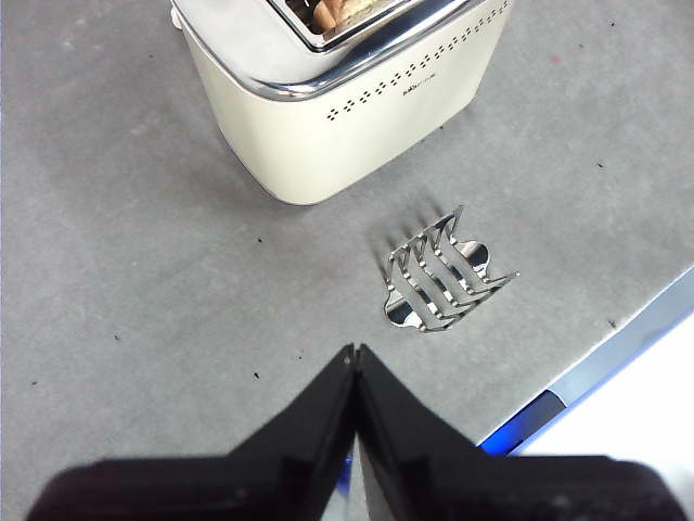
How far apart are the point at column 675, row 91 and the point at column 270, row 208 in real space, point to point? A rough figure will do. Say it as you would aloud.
forty-five centimetres
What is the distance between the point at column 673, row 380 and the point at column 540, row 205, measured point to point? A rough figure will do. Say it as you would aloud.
nineteen centimetres
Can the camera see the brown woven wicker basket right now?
no
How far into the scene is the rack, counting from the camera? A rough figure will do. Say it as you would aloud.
forty-six centimetres
